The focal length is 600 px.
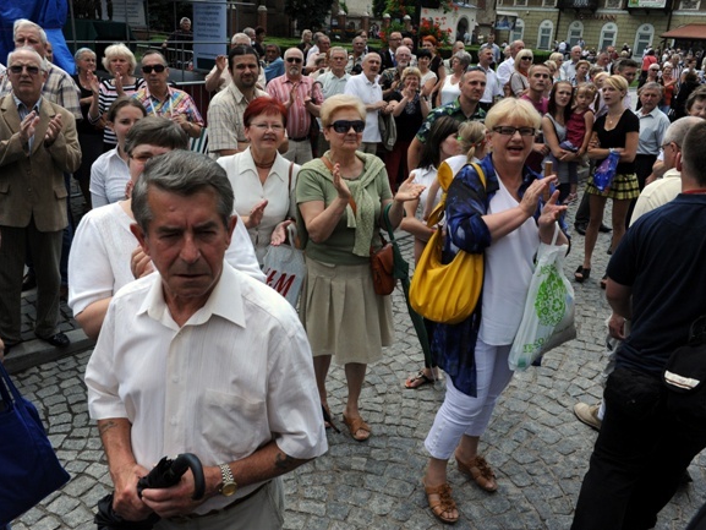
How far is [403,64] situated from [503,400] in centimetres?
724

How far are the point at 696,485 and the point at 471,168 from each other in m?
2.38

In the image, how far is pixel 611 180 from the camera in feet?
20.6

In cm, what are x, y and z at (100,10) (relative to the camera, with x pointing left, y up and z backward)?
(578, 584, -1382)

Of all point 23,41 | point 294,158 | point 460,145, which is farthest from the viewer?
point 294,158

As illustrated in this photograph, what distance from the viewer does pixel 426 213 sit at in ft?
13.2

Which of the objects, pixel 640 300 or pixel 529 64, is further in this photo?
pixel 529 64

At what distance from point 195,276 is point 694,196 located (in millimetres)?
2096

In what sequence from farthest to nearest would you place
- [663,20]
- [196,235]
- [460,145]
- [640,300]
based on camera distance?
1. [663,20]
2. [460,145]
3. [640,300]
4. [196,235]

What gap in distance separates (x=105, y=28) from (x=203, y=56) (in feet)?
7.67

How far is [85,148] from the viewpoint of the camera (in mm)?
6065

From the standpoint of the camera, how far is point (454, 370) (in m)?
3.06

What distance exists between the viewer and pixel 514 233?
2911mm

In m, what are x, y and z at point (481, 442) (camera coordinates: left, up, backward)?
(-0.83, -1.14, -3.87)

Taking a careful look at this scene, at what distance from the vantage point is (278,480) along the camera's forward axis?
78.1 inches

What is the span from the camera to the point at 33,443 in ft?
7.01

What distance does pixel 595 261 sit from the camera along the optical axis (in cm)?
722

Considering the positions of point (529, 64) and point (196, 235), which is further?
point (529, 64)

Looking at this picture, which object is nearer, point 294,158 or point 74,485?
point 74,485

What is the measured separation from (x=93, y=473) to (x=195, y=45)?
10.6 metres

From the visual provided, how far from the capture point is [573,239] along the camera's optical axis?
791 cm

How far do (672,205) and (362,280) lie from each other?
169 cm

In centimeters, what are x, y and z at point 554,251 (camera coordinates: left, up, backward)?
(-96, 6, -285)
